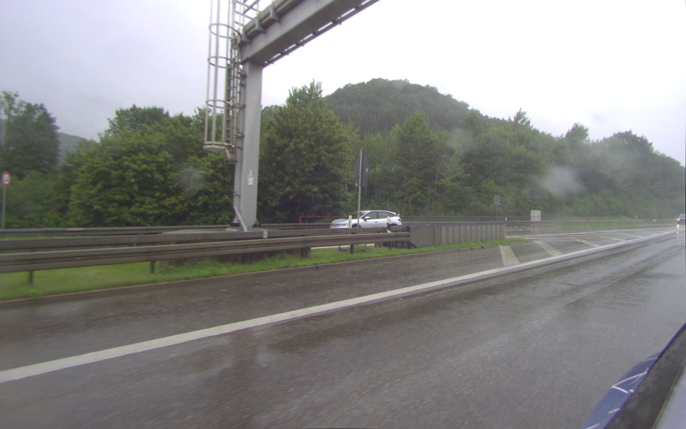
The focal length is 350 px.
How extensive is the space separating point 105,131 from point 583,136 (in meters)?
81.7

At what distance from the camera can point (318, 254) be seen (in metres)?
11.3

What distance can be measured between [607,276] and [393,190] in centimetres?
4348

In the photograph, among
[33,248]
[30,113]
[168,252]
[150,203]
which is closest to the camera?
[33,248]

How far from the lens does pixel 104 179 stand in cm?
2264

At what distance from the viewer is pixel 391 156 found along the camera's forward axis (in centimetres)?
5411

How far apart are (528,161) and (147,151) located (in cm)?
4507

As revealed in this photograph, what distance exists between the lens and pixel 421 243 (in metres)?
13.6

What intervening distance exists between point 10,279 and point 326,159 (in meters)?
19.2

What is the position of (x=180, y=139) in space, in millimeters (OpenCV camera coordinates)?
(-11376, -4914, 25516)

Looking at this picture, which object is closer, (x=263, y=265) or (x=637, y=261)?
(x=263, y=265)

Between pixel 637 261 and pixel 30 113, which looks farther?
pixel 30 113

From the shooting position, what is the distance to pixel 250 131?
10.2 meters

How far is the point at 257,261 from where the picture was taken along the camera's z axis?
972 centimetres

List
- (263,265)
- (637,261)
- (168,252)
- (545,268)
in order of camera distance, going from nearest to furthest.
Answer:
(168,252) < (263,265) < (545,268) < (637,261)

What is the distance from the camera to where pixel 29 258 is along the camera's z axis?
20.1 feet

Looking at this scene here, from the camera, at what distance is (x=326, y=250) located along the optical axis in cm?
1288

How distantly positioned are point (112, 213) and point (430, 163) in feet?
128

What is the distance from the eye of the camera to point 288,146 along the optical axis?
2495 centimetres

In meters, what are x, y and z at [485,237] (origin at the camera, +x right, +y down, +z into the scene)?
(7.11, 1.27, 17.14)

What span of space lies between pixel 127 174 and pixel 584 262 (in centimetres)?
2349

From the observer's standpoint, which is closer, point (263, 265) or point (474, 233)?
point (263, 265)

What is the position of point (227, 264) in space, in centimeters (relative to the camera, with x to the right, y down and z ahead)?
(-272, 128, 872)
